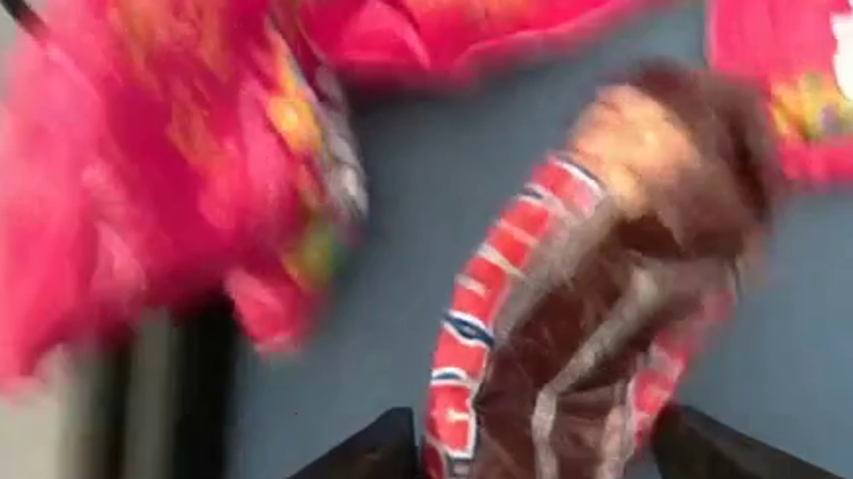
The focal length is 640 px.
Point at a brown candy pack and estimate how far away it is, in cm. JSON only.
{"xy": [595, 282], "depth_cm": 8.8}
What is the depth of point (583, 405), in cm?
9.0
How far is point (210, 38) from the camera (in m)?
0.08
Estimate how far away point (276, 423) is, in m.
0.12
